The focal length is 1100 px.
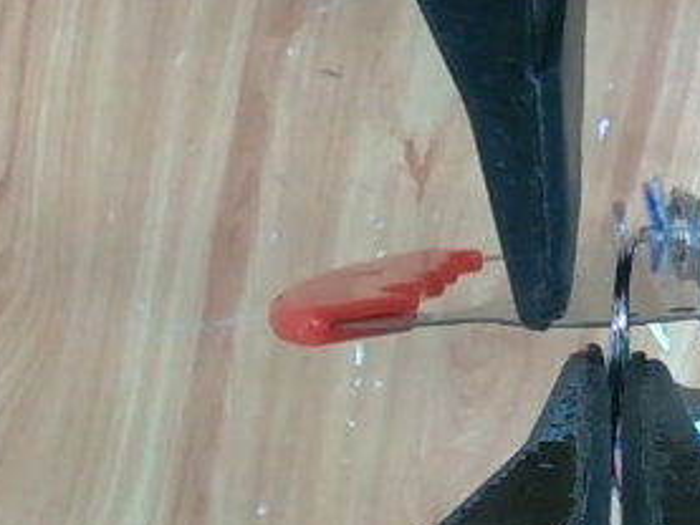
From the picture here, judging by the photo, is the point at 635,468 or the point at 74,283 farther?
the point at 74,283

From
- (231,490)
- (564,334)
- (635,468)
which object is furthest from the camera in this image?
(231,490)

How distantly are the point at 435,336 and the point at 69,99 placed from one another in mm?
163

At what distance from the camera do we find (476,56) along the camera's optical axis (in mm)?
104

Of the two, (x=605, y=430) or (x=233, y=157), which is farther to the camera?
(x=233, y=157)

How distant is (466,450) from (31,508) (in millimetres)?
166

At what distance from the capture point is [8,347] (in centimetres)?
45.5

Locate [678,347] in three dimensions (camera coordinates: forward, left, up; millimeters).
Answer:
(398, -123, -32)

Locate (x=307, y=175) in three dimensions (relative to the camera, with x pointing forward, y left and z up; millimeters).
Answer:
(427, 14, 33)

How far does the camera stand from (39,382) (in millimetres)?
453

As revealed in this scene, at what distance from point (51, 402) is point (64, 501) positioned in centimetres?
3.8

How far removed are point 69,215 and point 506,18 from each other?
14.37 inches

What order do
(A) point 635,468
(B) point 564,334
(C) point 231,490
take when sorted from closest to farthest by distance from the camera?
1. (A) point 635,468
2. (B) point 564,334
3. (C) point 231,490

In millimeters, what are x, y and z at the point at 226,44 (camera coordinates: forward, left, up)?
(430, 43, 82)

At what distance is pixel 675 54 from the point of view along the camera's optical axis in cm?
39.5

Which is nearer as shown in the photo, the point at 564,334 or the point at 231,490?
the point at 564,334

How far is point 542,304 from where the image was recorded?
0.428 ft

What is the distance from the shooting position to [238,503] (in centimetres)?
44.0

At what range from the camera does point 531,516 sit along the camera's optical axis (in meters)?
0.09

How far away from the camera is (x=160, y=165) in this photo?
43.8 cm

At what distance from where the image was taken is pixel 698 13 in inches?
15.44

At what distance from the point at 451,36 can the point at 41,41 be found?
1.205 feet

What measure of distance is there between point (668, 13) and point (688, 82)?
0.088 ft
